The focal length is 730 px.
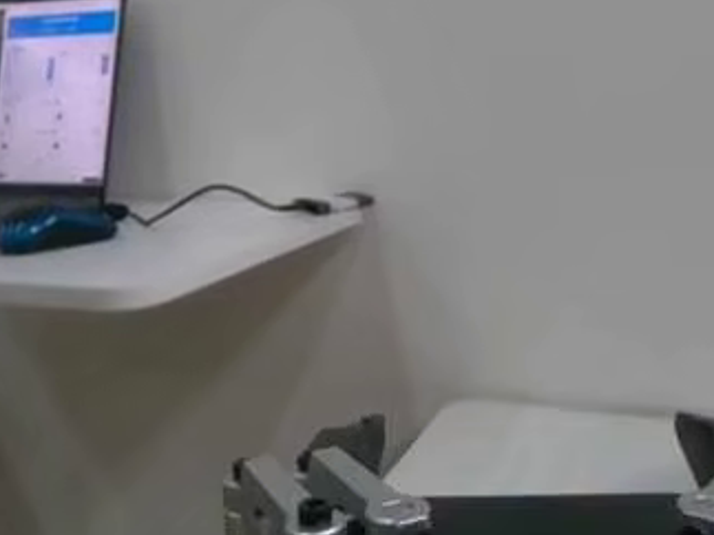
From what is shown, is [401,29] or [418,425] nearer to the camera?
[401,29]

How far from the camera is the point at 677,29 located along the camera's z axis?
61.8cm

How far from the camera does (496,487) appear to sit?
2.001ft

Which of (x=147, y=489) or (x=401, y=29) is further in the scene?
(x=147, y=489)

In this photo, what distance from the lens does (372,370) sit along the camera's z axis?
0.845 meters

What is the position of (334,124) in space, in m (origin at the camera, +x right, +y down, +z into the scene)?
(-0.021, -0.155, 0.805)

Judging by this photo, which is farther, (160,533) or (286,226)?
(160,533)

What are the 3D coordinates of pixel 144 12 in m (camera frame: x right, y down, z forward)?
(-0.239, -0.295, 0.892)

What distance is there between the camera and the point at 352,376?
33.80 inches

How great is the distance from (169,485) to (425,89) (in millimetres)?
625

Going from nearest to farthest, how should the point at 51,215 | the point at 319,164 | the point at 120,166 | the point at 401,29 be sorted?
the point at 51,215 → the point at 401,29 → the point at 319,164 → the point at 120,166

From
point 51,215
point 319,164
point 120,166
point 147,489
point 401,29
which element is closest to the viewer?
point 51,215

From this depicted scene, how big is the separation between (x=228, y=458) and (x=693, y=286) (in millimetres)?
611

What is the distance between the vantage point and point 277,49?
0.820 meters

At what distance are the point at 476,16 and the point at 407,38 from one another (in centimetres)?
7.7

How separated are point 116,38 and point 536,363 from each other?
0.589 meters

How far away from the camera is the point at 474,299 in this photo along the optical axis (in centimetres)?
76.9

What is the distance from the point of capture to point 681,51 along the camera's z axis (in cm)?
62.0

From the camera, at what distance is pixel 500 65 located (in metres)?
0.704

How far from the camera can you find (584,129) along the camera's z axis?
67.7cm

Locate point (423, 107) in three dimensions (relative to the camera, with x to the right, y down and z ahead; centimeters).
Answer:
(7.0, -16.6, 75.3)

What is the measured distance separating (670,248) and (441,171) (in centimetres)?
24.8

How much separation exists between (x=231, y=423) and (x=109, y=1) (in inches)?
20.25
